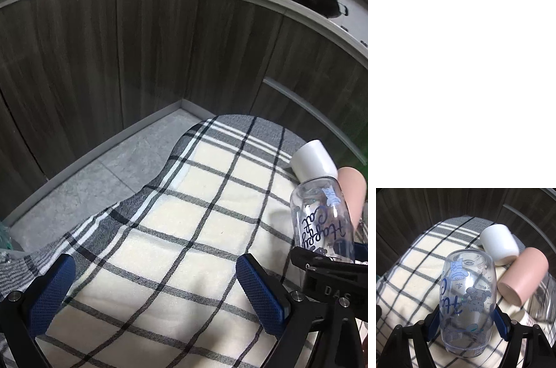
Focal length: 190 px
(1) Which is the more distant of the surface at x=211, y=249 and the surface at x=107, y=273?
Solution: The farther one is the surface at x=211, y=249.
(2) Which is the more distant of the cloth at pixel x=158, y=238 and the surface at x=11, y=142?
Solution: The farther one is the surface at x=11, y=142.
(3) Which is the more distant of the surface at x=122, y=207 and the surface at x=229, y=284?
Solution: The farther one is the surface at x=122, y=207.
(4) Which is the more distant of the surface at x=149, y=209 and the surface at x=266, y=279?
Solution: The farther one is the surface at x=149, y=209.
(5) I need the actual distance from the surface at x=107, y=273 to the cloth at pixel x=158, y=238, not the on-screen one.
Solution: My estimate is 6.2cm.
